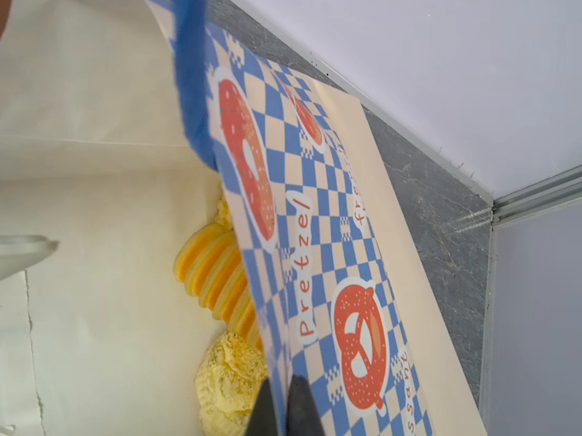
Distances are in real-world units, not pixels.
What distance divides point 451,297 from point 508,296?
0.139 meters

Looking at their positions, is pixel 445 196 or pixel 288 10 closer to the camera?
pixel 288 10

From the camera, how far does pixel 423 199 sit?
1.794 feet

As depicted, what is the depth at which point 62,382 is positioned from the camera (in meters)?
0.265

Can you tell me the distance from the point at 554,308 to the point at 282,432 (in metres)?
0.587

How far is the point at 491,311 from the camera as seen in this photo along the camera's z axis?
23.35 inches

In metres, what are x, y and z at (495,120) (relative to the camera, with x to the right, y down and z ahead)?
(0.309, -0.140, 0.544)

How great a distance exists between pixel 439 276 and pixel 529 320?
0.155 metres

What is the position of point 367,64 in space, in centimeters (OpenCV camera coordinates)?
(11.5, -22.1, 53.6)

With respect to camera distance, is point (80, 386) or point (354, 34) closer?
point (80, 386)

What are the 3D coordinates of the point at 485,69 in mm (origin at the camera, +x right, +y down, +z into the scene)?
(265, -192, 487)

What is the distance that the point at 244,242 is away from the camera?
0.083 metres

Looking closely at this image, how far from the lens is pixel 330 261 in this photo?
0.503 feet

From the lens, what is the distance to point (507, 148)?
575mm

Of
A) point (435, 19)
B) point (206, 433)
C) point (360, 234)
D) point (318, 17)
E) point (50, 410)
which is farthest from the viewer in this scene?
point (318, 17)

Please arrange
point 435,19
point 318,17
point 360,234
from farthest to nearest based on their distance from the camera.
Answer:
point 318,17
point 435,19
point 360,234

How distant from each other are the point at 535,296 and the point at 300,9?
52.6 centimetres

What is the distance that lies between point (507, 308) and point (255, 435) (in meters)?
0.617

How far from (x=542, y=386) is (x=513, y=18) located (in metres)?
0.440

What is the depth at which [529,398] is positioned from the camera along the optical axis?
497 millimetres

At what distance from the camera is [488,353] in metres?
0.560

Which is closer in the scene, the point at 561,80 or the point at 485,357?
the point at 561,80

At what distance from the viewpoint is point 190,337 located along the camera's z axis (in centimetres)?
32.1
